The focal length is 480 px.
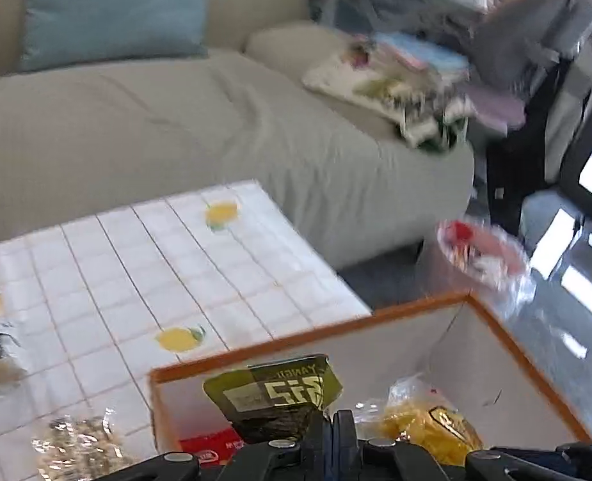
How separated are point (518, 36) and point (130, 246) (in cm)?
107.7

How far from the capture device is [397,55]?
1.04m

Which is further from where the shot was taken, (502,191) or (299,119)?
(502,191)

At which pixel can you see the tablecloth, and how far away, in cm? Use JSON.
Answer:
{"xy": [130, 260], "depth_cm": 53.2}

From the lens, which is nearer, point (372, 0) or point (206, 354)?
point (206, 354)

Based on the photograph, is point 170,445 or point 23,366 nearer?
point 170,445

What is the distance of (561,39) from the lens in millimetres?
1099

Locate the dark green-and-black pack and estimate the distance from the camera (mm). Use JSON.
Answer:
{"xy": [274, 397], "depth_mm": 153}

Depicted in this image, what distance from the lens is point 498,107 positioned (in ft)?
4.46

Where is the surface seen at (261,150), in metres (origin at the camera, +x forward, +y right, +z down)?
(0.797, -0.059, -0.152)

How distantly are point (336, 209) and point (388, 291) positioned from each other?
35.6cm

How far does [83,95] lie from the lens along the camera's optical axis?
2.700 feet

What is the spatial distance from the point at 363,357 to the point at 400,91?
2.572ft

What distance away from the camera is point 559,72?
42.82 inches

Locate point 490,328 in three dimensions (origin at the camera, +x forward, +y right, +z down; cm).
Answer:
(40.7, 17.8, 7.8)

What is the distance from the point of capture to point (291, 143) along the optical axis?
84.2 cm

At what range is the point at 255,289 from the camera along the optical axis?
1.751ft

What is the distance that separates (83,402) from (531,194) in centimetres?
129.8

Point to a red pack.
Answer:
(219, 448)

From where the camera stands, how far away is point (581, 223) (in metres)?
1.90
